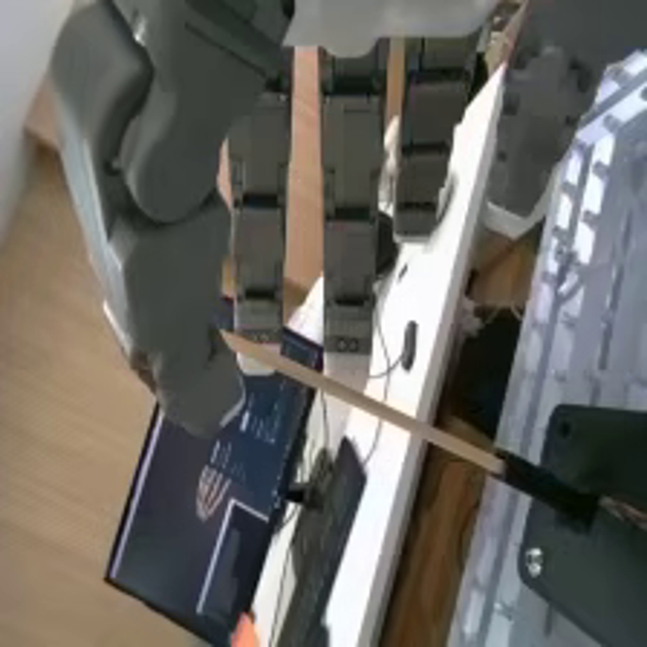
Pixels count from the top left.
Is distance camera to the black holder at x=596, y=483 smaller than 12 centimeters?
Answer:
nope
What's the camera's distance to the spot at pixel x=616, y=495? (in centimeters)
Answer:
approximately 16 centimeters
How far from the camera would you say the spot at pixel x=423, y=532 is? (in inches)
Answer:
approximately 72 inches
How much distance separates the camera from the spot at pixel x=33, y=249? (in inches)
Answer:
approximately 95 inches
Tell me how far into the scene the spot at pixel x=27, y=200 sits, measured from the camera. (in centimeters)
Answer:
approximately 242 centimeters
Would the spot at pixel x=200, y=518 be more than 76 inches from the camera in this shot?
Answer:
nope
